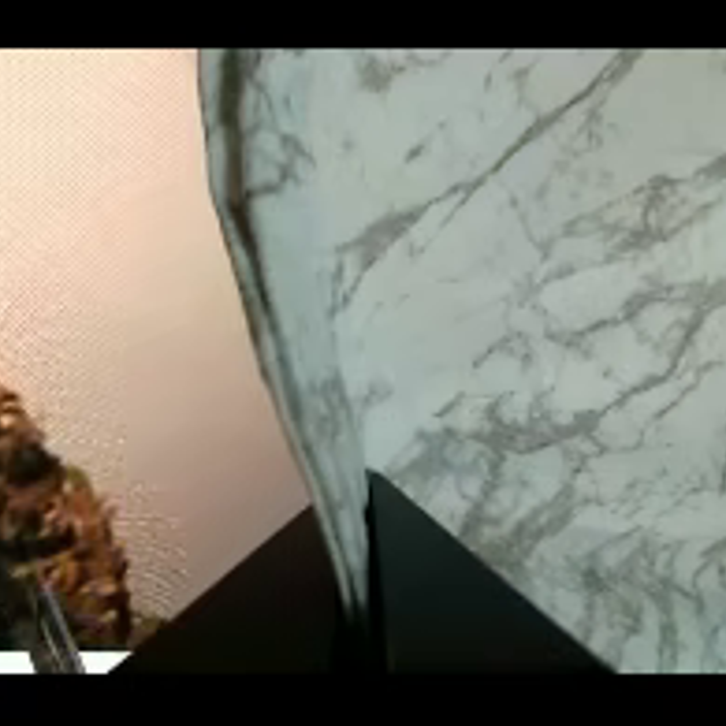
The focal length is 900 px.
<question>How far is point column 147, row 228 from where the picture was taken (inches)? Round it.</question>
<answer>Roughly 6 in from the viewpoint.</answer>
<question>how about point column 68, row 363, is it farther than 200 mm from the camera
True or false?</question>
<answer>false</answer>
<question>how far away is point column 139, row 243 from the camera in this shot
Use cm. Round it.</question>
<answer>Estimated at 17 cm.</answer>
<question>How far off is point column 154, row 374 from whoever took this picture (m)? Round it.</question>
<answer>Depth: 0.18 m.</answer>
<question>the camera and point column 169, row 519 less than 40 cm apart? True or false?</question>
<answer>true</answer>
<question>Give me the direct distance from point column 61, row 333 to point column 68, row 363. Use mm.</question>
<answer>6 mm</answer>
